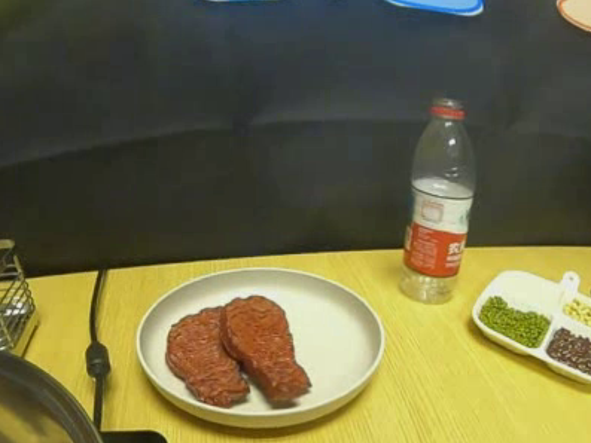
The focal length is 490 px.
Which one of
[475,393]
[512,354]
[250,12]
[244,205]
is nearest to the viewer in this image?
[475,393]

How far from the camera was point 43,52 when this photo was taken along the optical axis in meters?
0.434

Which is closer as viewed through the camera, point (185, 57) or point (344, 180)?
point (185, 57)

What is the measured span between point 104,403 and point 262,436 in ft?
0.412

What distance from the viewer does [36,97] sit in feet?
1.478

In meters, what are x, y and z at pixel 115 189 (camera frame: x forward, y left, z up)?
(0.509, 0.196, 0.047)

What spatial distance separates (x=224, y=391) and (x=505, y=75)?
530mm

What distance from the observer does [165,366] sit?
34.6 centimetres

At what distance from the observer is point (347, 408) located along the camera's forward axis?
0.334 m

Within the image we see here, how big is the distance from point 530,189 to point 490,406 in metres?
0.371

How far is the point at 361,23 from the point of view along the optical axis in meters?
0.497

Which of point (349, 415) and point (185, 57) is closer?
point (349, 415)

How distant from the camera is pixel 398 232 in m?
0.598

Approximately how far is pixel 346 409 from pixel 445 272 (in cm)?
20.3

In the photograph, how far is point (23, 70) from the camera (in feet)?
1.424

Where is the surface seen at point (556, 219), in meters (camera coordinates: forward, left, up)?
(0.615, -0.375, 0.033)

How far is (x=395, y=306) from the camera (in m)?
0.472

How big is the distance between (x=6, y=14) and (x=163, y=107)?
213 mm

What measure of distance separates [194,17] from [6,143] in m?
0.257

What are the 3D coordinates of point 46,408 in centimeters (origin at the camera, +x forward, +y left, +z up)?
(15.0, 9.4, -7.9)

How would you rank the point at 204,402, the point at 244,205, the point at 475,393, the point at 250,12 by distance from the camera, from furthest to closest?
1. the point at 244,205
2. the point at 250,12
3. the point at 475,393
4. the point at 204,402

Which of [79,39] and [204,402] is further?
[79,39]

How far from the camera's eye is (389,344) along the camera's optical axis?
16.29 inches
